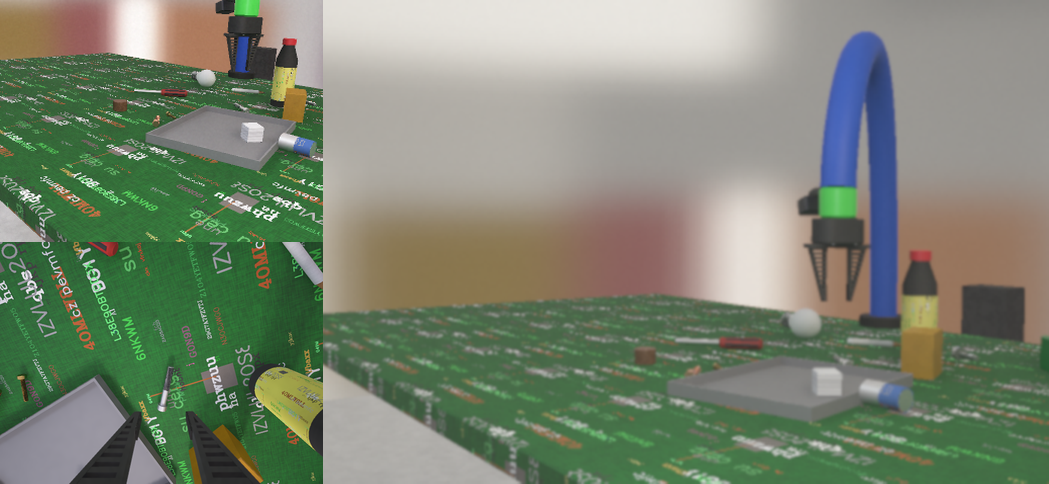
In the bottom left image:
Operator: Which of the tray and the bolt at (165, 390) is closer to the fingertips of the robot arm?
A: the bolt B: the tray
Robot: A
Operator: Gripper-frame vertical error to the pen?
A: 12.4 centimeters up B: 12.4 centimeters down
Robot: A
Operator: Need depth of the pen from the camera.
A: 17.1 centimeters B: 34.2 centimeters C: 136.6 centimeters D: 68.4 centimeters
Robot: A
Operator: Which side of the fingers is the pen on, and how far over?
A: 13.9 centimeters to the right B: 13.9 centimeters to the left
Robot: A
